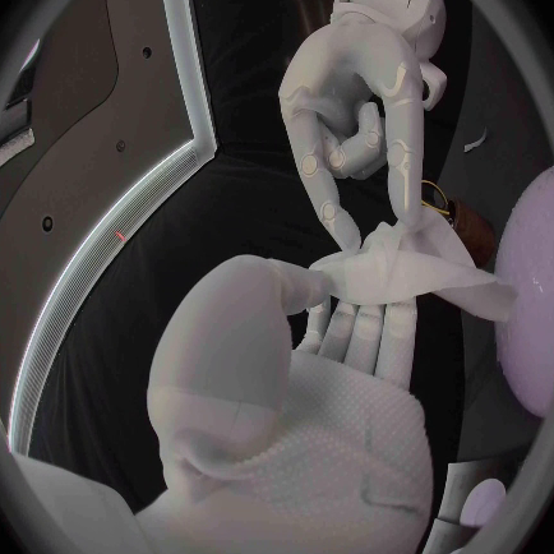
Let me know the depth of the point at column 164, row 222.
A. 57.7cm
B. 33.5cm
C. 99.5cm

C

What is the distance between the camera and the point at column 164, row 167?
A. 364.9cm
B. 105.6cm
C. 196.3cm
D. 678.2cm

B

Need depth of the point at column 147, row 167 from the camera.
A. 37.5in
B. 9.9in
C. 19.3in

A

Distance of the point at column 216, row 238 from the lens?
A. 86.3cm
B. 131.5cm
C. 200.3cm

A

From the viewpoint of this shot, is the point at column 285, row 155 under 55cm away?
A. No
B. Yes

A

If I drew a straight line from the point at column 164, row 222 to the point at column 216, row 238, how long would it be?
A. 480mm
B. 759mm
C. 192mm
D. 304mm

A

